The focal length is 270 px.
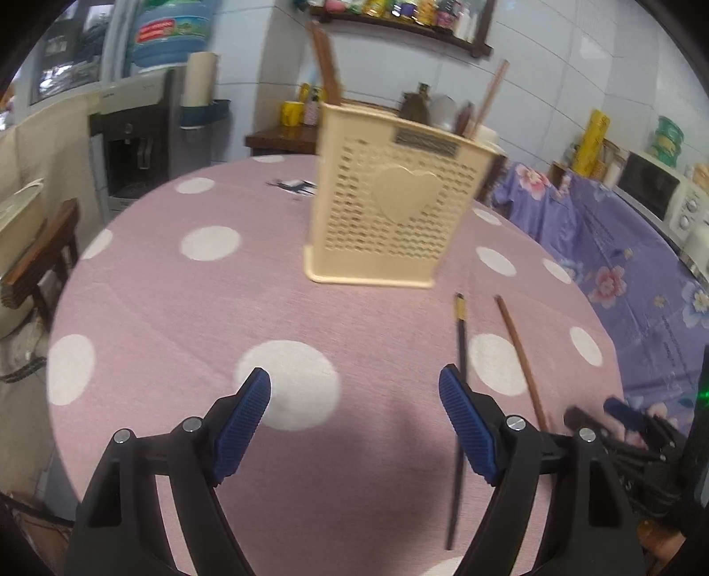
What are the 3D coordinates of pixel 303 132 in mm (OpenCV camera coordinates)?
(-182, -576, 814)

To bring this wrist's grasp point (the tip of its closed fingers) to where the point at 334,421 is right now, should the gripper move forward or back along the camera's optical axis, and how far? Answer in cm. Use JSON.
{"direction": "forward", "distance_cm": 2.6}

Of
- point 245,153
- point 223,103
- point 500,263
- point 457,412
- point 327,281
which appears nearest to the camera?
point 457,412

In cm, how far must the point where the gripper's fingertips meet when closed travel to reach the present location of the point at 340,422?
5.1

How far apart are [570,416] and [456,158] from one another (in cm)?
22.3

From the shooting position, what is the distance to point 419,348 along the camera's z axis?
0.705ft

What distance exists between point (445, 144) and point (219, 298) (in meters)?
0.217

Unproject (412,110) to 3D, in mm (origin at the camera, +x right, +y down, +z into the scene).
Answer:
(51, -166, 196)

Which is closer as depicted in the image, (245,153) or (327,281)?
(327,281)

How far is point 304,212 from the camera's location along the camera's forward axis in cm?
34.7

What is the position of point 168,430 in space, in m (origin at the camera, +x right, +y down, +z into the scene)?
(-0.114, 0.081, 0.123)

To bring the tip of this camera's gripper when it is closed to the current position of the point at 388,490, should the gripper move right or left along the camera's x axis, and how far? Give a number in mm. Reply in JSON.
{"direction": "right", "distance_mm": 19}

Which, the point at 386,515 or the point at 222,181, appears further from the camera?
the point at 222,181

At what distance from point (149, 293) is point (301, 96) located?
110.8 centimetres

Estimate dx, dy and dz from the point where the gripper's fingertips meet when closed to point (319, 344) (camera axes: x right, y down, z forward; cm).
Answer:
(-2.6, 0.0, 6.8)

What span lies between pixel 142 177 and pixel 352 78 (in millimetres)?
915

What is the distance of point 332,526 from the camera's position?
10.7cm

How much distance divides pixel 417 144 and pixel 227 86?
0.878 metres

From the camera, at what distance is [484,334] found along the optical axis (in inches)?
9.55

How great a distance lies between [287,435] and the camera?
0.143 meters

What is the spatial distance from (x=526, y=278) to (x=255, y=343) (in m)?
0.376

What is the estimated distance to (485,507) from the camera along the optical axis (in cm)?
12.1

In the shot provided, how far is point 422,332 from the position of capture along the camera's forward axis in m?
0.229

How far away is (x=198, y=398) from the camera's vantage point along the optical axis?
0.474ft

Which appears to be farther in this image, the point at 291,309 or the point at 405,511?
the point at 291,309

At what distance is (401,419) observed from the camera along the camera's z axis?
16.6 centimetres

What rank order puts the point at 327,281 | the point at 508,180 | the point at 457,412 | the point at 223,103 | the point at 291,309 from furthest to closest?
the point at 508,180
the point at 223,103
the point at 327,281
the point at 291,309
the point at 457,412
